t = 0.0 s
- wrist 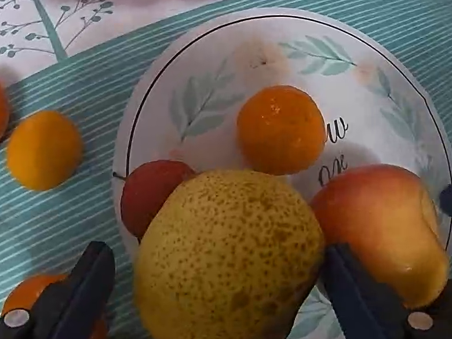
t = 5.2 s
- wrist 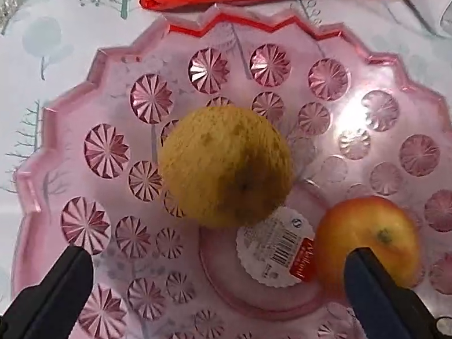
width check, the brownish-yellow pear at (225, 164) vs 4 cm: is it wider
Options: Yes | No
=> Yes
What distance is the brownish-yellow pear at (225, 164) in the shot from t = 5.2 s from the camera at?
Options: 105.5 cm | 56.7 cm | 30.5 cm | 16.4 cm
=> 16.4 cm
